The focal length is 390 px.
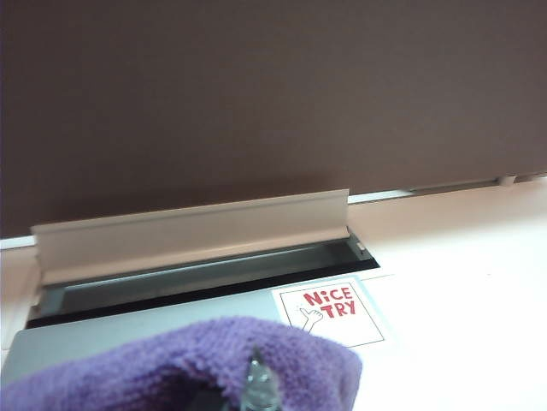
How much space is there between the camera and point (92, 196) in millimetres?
435

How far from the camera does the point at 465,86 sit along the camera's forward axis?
50.6 centimetres

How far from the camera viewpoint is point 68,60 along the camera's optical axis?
354mm

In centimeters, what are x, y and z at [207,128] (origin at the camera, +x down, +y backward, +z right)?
(-8.7, -42.9, -8.1)

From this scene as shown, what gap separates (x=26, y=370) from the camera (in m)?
0.301

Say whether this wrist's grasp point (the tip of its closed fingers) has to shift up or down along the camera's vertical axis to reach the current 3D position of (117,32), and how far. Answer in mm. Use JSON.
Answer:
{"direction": "up", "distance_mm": 196}

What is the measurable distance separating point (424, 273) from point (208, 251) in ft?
0.846

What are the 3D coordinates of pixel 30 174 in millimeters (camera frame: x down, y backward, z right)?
(-33, -400, -257)

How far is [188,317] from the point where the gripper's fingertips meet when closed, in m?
0.278

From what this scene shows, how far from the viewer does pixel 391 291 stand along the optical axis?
0.425 m

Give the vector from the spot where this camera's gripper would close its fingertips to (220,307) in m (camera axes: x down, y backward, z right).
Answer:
(0.057, -0.271, -0.048)

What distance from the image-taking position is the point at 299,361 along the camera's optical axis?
103 millimetres

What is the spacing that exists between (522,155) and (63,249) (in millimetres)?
658

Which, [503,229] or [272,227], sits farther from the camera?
[503,229]

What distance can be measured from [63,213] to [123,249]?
7.6 cm

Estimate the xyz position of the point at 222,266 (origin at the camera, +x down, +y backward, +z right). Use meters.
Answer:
(0.070, -0.454, -0.068)

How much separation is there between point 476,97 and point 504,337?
312mm

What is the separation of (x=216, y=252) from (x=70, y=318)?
16.9cm

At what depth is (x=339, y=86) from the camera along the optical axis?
450mm

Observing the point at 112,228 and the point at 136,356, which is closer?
the point at 136,356

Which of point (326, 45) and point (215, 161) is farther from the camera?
point (215, 161)

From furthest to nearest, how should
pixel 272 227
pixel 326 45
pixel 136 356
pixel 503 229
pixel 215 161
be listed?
pixel 503 229
pixel 272 227
pixel 215 161
pixel 326 45
pixel 136 356

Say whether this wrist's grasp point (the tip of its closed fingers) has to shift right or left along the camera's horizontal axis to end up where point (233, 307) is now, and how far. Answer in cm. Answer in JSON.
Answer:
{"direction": "left", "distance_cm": 3.5}

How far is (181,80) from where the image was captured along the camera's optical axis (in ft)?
1.289

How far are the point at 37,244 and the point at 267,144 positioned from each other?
27.2 centimetres

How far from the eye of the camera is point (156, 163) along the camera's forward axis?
0.436 meters

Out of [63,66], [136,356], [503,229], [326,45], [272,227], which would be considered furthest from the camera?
[503,229]
